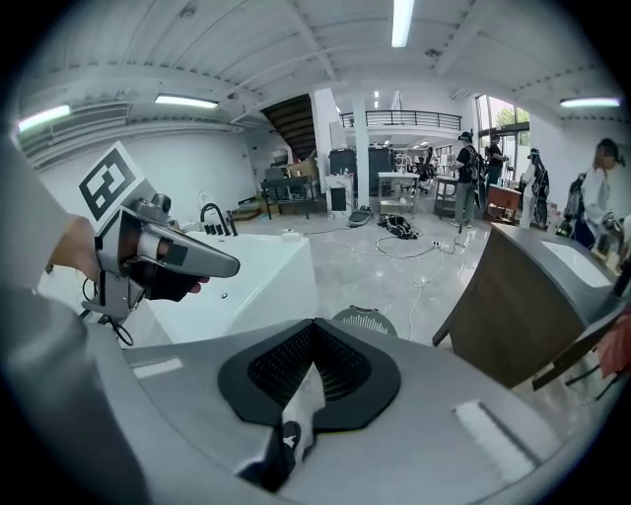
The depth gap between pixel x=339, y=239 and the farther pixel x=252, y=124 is 1.25 m.
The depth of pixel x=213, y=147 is 2.93 m.
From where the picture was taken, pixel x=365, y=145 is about 2.29 m away.
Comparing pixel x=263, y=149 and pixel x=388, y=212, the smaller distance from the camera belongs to pixel x=388, y=212.
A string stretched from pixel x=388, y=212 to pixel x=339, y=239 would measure 1.23 m.
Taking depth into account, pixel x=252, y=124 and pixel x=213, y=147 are 1.24 m apart.
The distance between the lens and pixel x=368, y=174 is 2.50 m.
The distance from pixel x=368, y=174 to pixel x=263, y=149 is 4.03 m.
